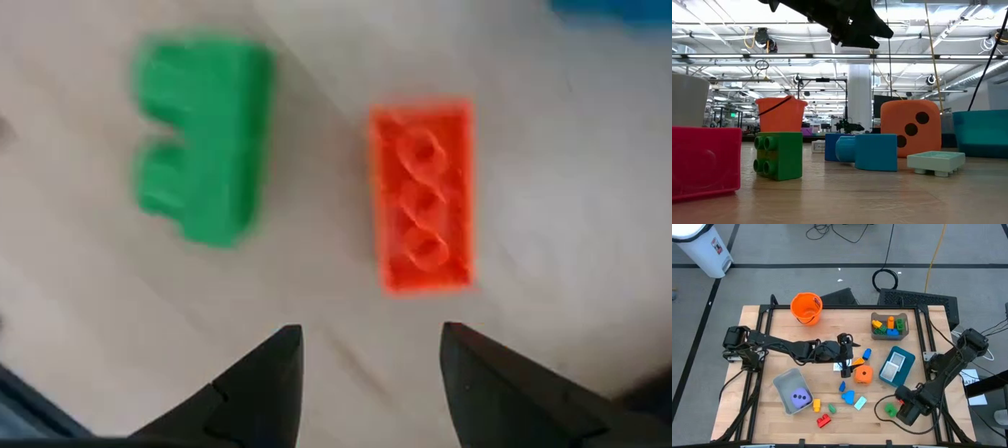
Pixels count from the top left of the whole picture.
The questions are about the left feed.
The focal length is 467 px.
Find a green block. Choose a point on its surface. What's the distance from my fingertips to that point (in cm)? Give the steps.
Where the fingertips would meet: pixel (370, 340), depth ~ 10.9 cm
Green block: pixel (203, 137), depth ~ 14.0 cm
Forward = object depth - fingertip depth = 14.0 - 10.9 = 3.1 cm
Right of the fingertips ~ -4.7 cm
Down from the fingertips ~ -5.6 cm
Total distance = sqrt(forward**2 + right**2 + down**2) = sqrt(3.1**2 + (-4.7)**2 + (-5.6)**2) = 7.9 cm
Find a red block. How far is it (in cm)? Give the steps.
Pixel: (423, 195)
Edges: (422, 104), (422, 292)
Size in pixels = 292 - 104 = 188 px
Real size ~ 6.4 cm
Depth = focal length * real size / size in pixels = 467 * 6.4 / 188 = 15.9 cm
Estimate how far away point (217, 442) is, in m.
0.055
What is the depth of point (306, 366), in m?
0.208
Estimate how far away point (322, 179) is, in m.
0.176
